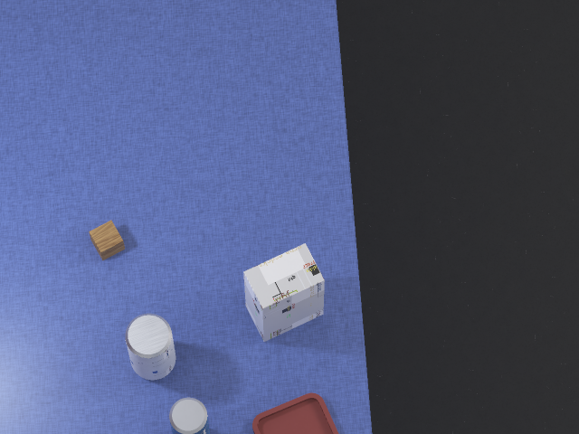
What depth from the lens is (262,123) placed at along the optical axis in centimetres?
351.8

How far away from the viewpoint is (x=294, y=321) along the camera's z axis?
3.378m

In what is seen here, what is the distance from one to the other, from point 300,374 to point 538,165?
100.5 cm

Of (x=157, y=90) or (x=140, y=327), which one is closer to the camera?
(x=140, y=327)

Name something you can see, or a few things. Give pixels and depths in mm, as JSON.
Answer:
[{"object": "cube", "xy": [107, 240], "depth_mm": 3416}]

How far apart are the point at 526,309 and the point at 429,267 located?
0.623 ft

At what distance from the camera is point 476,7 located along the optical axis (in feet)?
14.226

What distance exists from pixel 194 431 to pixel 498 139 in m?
1.227

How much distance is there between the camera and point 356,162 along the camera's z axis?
4.232 metres

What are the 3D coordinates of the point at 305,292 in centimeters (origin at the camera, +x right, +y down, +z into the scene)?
(2.2, 10.6, 327.4)

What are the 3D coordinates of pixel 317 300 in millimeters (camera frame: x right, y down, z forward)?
(41, 120, 3339)

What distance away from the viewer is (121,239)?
3416 mm

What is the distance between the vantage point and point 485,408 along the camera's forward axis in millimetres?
4074

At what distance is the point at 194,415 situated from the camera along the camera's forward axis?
322.5 cm

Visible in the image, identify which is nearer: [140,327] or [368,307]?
[140,327]

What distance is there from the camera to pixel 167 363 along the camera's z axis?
333.6 cm

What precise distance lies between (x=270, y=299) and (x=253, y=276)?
0.139 ft

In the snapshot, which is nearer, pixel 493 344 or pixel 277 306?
pixel 277 306
